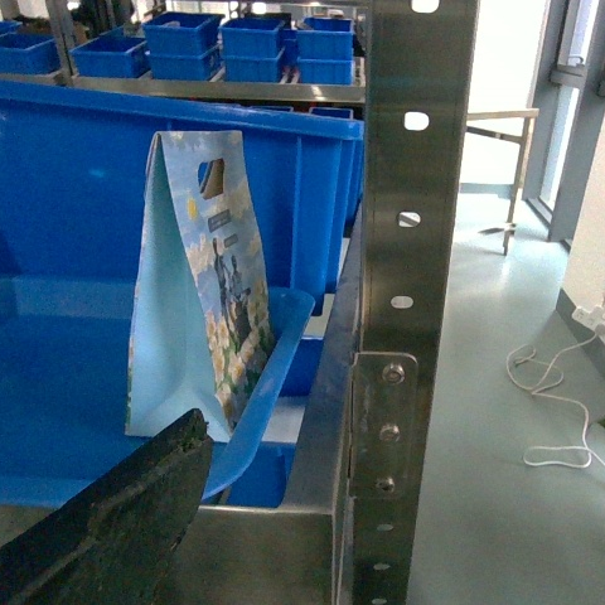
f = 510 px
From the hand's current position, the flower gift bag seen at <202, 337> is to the left.
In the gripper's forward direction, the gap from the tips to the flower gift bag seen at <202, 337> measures 14.0 cm.
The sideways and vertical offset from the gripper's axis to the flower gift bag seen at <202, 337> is 9.9 cm left and 7.0 cm down.
